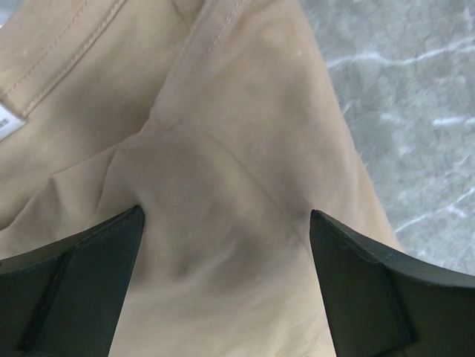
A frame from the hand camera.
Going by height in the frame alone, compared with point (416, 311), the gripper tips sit higher.
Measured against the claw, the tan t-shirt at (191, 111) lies left.
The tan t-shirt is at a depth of 13.9 centimetres.
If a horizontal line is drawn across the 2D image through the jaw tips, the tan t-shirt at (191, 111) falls above it.
